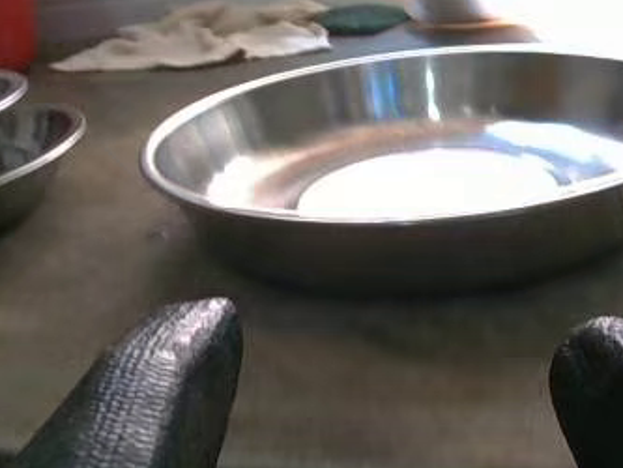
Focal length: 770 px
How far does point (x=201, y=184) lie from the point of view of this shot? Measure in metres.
0.281

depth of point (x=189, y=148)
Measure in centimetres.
28.8

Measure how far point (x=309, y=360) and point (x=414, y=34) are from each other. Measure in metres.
0.423

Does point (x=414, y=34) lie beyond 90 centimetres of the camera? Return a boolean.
False

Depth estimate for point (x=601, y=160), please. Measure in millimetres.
275

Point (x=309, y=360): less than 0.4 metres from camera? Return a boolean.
True

